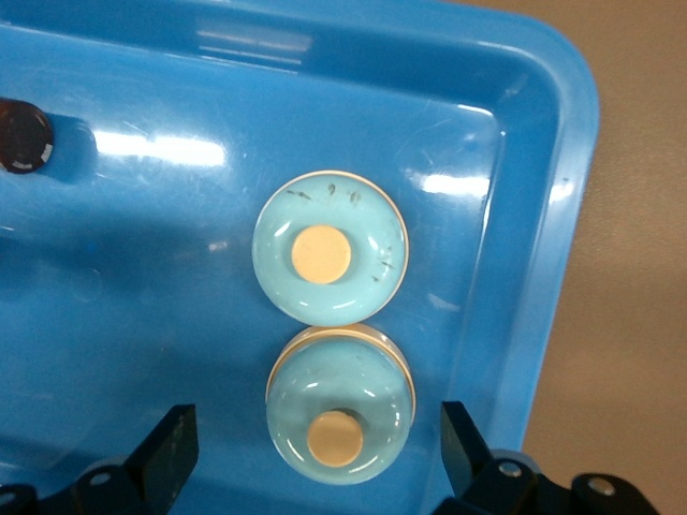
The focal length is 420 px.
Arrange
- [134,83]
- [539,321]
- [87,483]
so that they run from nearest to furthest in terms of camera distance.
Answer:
[87,483] → [539,321] → [134,83]

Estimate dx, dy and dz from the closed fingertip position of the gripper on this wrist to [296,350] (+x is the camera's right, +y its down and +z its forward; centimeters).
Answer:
(-0.9, -2.3, 0.5)

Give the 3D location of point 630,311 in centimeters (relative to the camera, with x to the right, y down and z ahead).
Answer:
(12.5, 2.3, 18.0)

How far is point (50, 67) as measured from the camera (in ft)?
0.59

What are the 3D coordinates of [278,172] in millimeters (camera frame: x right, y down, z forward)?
(-29, -38, 180)

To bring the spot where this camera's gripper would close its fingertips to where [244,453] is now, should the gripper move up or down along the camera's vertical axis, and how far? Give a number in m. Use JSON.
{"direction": "down", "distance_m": 0.032}

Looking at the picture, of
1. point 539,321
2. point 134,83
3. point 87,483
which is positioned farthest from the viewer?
point 134,83

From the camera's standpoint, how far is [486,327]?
0.17 metres

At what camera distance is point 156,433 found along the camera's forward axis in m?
0.13

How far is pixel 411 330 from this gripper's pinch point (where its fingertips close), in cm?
5.3

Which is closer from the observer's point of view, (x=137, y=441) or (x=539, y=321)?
(x=539, y=321)

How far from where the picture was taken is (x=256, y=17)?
0.15m

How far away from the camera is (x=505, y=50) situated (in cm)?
14.4

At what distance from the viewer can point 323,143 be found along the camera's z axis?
0.18 m

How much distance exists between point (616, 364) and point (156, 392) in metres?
0.21

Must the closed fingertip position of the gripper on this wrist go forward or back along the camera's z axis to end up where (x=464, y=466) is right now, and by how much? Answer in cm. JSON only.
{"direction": "back", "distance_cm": 4.5}

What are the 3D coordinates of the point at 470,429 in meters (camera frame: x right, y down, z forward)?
(0.038, 0.052, 0.126)

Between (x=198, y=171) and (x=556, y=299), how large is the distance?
155 millimetres

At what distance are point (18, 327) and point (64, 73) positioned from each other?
119 millimetres

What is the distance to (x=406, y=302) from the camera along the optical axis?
18.3 centimetres

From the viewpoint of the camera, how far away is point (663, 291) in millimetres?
179

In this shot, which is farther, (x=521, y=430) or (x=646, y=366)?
(x=646, y=366)

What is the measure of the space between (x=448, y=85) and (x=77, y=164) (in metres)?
0.16

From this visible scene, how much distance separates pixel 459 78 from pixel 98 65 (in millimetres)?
154

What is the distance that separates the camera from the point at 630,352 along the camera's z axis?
18.2 cm

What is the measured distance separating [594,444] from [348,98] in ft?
0.62

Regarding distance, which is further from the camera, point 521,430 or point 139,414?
point 139,414
